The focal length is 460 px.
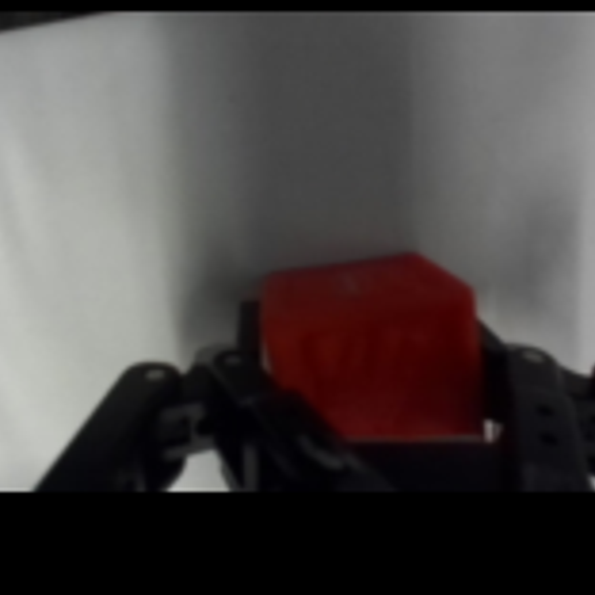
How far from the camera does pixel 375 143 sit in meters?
0.155

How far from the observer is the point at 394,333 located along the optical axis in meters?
0.117

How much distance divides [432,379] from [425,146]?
0.264 feet

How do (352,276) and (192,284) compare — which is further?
(192,284)

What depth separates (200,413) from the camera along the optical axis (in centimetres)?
10.9

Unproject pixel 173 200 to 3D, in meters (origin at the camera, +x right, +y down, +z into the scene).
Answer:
(-0.044, -0.035, 0.159)

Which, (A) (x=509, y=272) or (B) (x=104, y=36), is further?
(A) (x=509, y=272)

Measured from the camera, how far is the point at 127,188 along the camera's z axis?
0.517 feet

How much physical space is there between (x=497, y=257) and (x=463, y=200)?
0.024 metres

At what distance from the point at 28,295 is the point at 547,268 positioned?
18.8 cm

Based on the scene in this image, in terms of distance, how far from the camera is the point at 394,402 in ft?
0.398

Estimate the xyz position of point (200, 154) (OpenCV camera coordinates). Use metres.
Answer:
(-0.034, -0.050, 0.155)

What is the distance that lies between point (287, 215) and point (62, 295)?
8.8cm

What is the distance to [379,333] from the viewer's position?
0.383 ft

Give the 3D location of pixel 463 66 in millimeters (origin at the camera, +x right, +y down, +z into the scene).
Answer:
(55, -76, 149)

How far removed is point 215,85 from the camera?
150mm

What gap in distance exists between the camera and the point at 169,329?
171 millimetres

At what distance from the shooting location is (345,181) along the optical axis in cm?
15.8

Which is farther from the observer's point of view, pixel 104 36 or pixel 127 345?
pixel 127 345

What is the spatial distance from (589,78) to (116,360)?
19.1 centimetres
